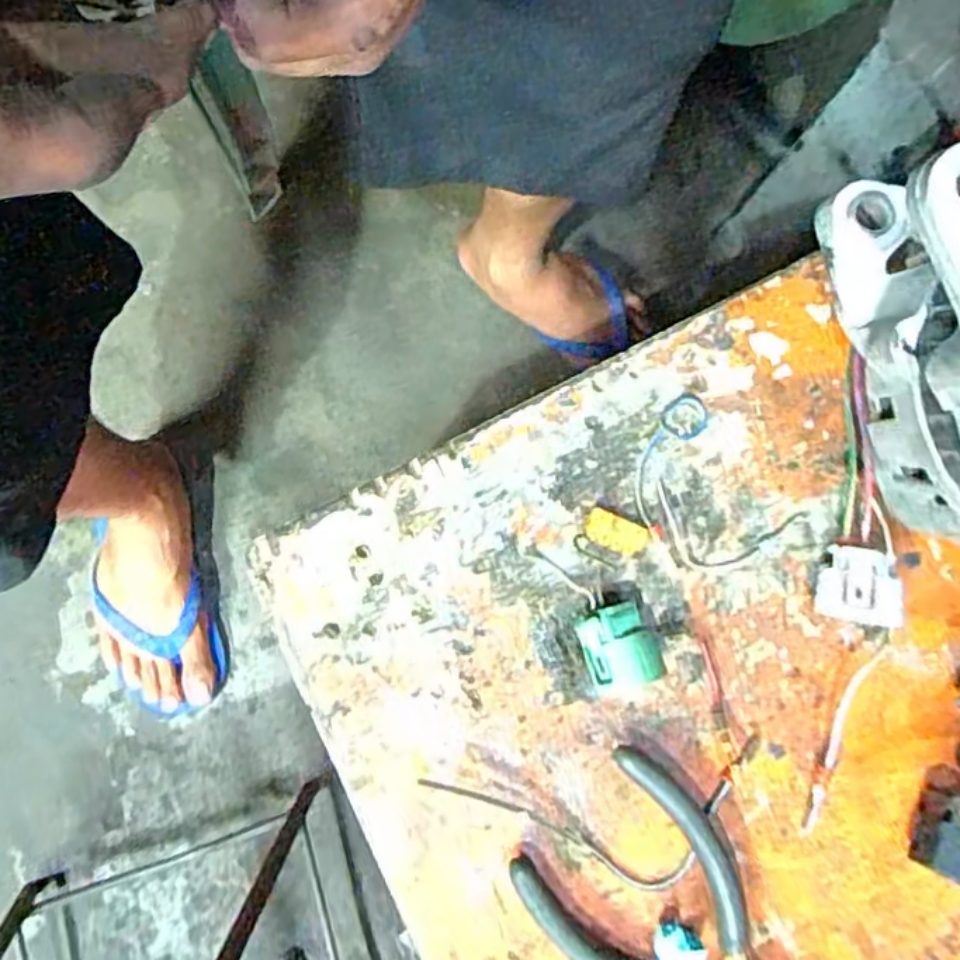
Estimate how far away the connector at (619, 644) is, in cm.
28.9
